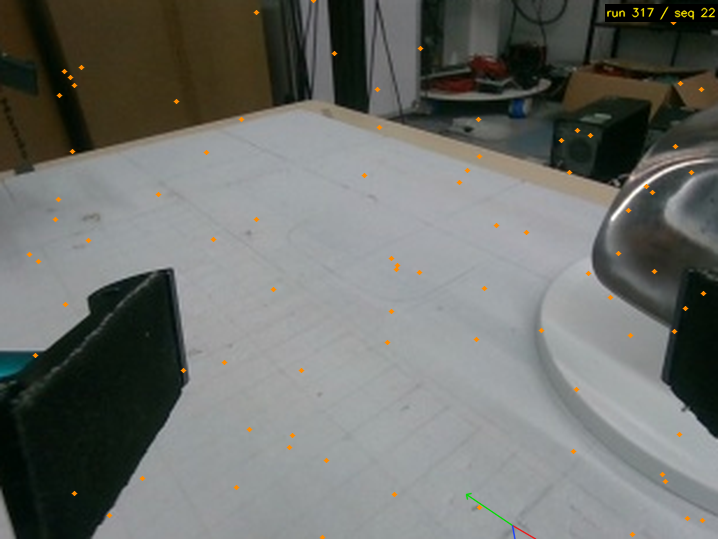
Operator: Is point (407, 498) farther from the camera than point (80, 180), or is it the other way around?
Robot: point (80, 180)
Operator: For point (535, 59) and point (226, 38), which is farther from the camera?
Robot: point (535, 59)
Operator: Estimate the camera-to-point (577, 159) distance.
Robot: 1.66 m
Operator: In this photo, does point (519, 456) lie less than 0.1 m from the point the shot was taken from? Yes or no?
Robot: no
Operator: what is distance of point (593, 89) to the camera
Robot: 2.51 m
